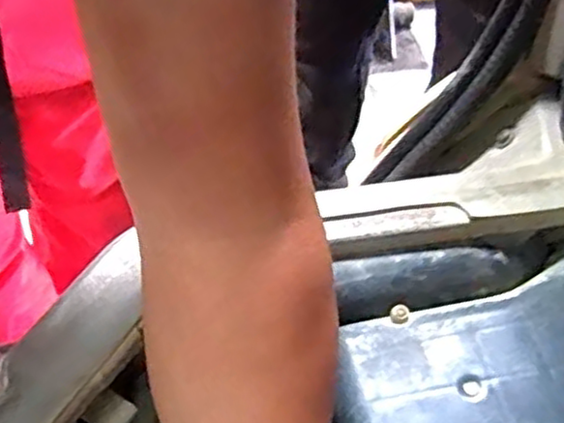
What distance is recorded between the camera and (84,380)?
32.6cm

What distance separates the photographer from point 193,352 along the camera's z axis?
12.20 inches

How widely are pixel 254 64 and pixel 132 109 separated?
50mm

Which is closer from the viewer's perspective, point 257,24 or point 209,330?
point 257,24

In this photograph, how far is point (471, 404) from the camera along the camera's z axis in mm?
356

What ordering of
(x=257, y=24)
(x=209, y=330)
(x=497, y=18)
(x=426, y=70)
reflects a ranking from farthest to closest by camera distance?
(x=426, y=70) → (x=497, y=18) → (x=209, y=330) → (x=257, y=24)

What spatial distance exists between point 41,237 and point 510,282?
666 mm

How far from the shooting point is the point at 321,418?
329mm

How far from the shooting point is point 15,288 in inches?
30.32

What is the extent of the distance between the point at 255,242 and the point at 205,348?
5.5cm

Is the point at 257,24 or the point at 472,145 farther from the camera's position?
the point at 472,145

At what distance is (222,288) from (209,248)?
19 millimetres

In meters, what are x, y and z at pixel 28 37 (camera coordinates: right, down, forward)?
(-0.212, -0.141, 0.598)

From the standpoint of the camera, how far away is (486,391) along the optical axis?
1.179 feet

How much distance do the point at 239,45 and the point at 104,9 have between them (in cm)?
4.9

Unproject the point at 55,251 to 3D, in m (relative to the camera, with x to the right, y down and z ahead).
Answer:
(-0.298, 0.054, 0.898)

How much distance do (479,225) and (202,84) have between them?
0.682ft

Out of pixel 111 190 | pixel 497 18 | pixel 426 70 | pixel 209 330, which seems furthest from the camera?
pixel 426 70

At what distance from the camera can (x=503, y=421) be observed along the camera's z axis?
34.9cm

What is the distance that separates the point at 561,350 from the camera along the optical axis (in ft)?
1.229

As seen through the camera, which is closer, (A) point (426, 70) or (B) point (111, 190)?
(B) point (111, 190)

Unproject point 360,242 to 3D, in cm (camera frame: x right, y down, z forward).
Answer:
(4.4, 1.9, 40.3)

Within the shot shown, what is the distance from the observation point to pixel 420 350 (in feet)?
1.246
